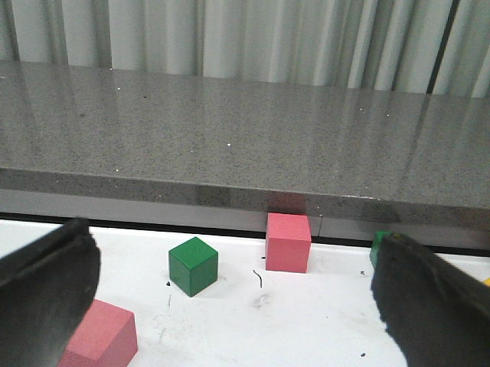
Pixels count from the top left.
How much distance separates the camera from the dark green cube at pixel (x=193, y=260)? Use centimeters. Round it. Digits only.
48
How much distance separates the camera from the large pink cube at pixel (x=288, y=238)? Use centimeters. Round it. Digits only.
51
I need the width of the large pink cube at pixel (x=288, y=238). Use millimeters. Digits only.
60
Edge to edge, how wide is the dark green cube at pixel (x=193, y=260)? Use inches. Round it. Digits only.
3
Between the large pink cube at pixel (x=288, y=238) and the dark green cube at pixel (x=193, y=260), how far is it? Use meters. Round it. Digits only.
0.13
